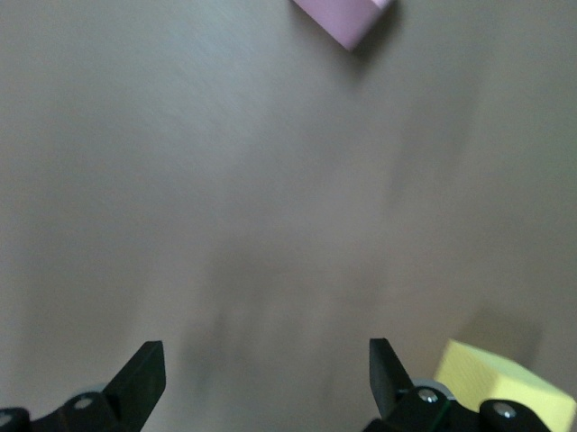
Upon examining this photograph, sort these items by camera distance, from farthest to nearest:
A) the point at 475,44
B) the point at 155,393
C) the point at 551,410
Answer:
the point at 475,44 > the point at 551,410 > the point at 155,393

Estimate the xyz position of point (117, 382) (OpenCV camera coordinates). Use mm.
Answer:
(-58, 55, 116)

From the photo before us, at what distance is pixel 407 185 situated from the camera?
0.883 ft

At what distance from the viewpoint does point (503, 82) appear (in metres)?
0.27

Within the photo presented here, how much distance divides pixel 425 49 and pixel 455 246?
0.15m

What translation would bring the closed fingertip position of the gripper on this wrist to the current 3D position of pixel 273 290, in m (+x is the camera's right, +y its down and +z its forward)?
(-0.002, -0.004, 0.101)

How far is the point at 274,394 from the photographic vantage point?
272 mm

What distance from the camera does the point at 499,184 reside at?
0.28 meters

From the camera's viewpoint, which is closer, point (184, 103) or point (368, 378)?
point (184, 103)

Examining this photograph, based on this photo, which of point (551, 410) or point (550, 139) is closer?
point (551, 410)

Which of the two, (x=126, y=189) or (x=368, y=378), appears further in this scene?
(x=368, y=378)

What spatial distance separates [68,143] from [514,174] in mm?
337

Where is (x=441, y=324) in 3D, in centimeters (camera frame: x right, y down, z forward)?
(12.3, 8.7, 28.2)

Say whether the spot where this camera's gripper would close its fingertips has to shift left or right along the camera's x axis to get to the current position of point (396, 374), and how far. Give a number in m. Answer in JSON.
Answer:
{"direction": "right", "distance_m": 0.047}

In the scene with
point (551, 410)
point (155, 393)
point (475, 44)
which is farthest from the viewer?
point (475, 44)

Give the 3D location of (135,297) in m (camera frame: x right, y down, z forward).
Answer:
(-0.113, 0.059, 0.254)

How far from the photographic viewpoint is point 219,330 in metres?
0.26

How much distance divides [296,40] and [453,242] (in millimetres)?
196

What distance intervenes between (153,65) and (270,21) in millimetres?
88

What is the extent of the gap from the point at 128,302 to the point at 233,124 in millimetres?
151

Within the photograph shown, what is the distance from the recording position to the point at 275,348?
10.60 inches

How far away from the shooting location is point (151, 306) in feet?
0.84

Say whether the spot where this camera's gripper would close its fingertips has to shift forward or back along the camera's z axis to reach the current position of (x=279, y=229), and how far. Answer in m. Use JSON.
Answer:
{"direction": "forward", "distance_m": 0.098}

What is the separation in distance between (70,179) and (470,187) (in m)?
0.30

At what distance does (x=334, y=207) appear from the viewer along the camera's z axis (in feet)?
0.87

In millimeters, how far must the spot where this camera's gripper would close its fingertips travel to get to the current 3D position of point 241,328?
107

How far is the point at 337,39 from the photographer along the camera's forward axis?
255 mm
